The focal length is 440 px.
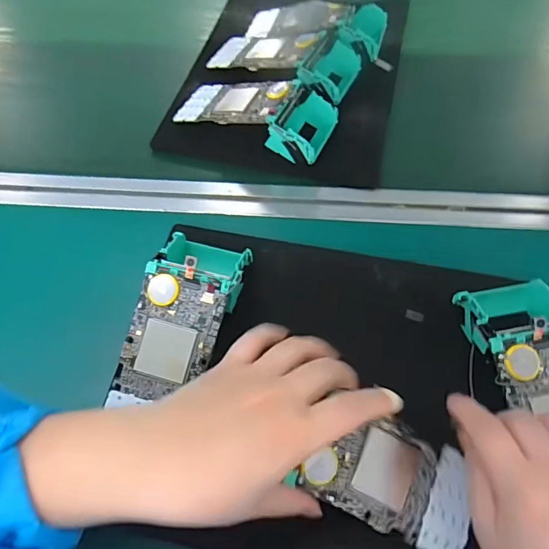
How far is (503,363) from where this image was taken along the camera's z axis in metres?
0.31

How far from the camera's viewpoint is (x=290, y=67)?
1.586 ft

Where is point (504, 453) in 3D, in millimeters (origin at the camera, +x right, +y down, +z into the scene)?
(131, 102, 250)

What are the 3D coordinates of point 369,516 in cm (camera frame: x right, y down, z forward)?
(6.0, 15.2, 27.6)

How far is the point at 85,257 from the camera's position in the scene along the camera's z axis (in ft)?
3.88

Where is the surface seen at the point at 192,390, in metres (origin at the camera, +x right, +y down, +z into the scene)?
(-0.047, 0.067, 0.253)

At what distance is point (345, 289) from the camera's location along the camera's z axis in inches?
15.00

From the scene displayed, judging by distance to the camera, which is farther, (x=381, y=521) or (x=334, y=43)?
(x=334, y=43)

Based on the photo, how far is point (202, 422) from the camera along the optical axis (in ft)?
0.78

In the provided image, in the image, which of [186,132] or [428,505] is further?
[186,132]

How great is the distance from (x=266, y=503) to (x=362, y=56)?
48.7 centimetres

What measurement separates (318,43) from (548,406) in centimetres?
41.9

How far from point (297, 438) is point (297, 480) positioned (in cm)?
4.8

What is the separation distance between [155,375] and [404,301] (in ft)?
0.70

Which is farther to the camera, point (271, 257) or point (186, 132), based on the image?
point (186, 132)

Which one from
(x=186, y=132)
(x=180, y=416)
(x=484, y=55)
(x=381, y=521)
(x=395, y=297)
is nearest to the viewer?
(x=180, y=416)

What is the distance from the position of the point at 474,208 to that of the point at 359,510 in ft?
1.02

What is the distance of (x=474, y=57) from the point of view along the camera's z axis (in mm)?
1052

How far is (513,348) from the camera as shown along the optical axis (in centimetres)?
31.4

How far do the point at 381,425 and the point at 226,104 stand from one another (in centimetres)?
35.8

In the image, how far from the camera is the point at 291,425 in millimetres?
239

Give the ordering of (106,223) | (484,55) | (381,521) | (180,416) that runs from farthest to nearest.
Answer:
(106,223)
(484,55)
(381,521)
(180,416)

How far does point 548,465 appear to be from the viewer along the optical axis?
242 millimetres
